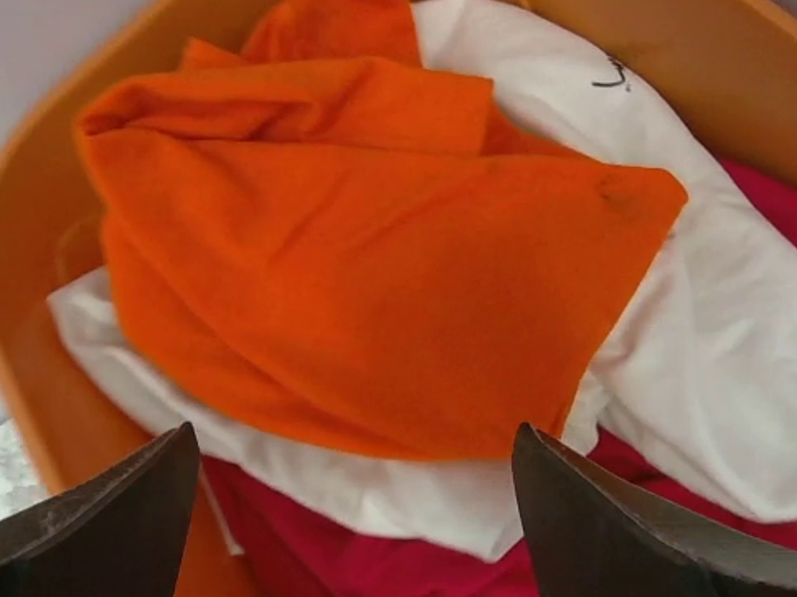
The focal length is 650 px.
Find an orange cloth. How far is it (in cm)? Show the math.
Pixel: (380, 271)
Endpoints: (143, 76), (575, 390)
Span in pixels = √((575 − 143)² + (390 − 76)²) = 534 px
True span ≈ 17.9 cm
Depth = focal length × true span ÷ span in pixels = 650 × 17.9 ÷ 534 = 21.8 cm
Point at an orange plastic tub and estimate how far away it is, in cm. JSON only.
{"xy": [764, 89], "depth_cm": 20.5}
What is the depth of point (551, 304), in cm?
20.8
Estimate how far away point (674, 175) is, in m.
0.23
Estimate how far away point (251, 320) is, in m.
0.24
